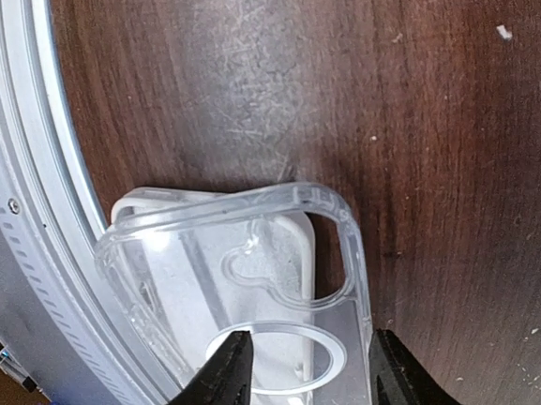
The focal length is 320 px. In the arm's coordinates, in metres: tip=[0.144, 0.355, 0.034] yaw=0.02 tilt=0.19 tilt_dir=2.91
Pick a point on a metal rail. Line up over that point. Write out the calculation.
Metal rail: pixel (37, 190)
Where the gripper would land: (315, 325)
Offset right in the picture ≈ -0.147 m
Offset up in the picture ≈ 0.035 m
Picture right, in the arm's axes = (cos(yaw), sin(yaw)) = (cos(0.02), sin(0.02)) = (1.000, 0.020)
Picture up, in the arm's axes = (-sin(yaw), cos(yaw)) = (-0.020, 1.000)
Move = offset right × picture right + offset up × picture up = -0.147 × (1.000, 0.020) + 0.035 × (-0.020, 1.000) = (-0.148, 0.032) m
Goal = tip + move = (0.144, 0.355) + (-0.148, 0.032) = (-0.004, 0.387) m
Length of the move = √((-0.148)² + 0.032²) = 0.151 m
Already lined up (within 0.02 m)? 0.151 ≥ 0.02, so no
